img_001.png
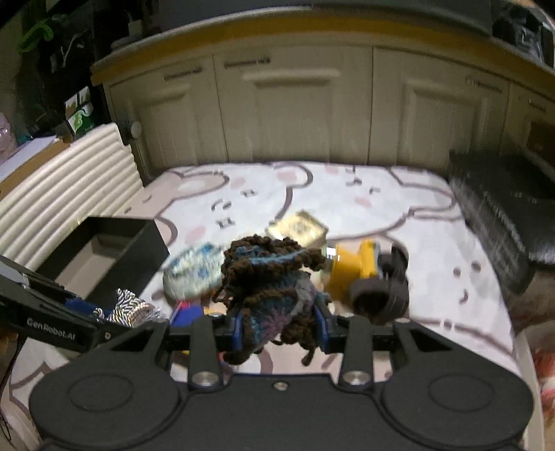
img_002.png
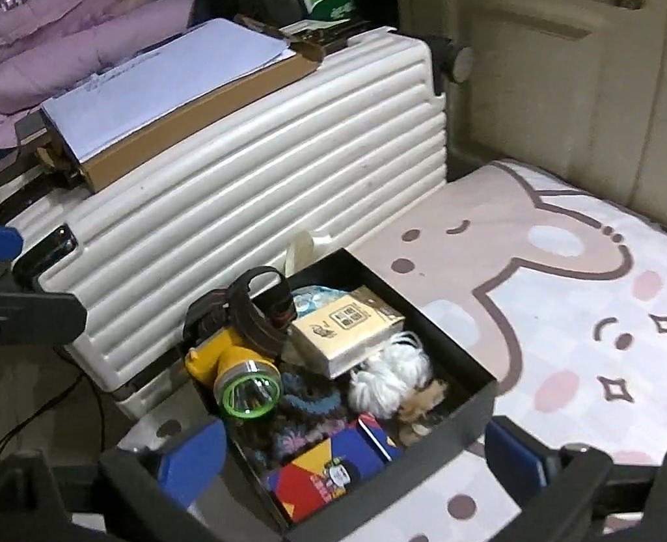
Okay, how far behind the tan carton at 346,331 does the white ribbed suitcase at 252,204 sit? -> 6.4 cm
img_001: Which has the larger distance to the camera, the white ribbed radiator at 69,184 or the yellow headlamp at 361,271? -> the white ribbed radiator
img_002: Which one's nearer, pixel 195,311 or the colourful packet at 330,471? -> the colourful packet at 330,471
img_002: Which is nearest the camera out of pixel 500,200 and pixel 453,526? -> pixel 453,526
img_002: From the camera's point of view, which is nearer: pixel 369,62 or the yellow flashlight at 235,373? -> the yellow flashlight at 235,373
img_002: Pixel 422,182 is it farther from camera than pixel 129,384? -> yep
